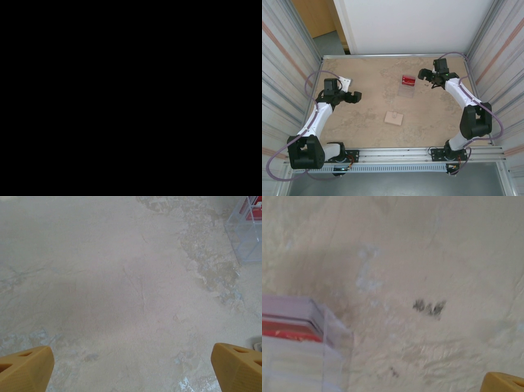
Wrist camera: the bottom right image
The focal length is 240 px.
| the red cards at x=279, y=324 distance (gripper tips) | 135 millimeters |
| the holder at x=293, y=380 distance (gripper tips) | 209 millimeters |
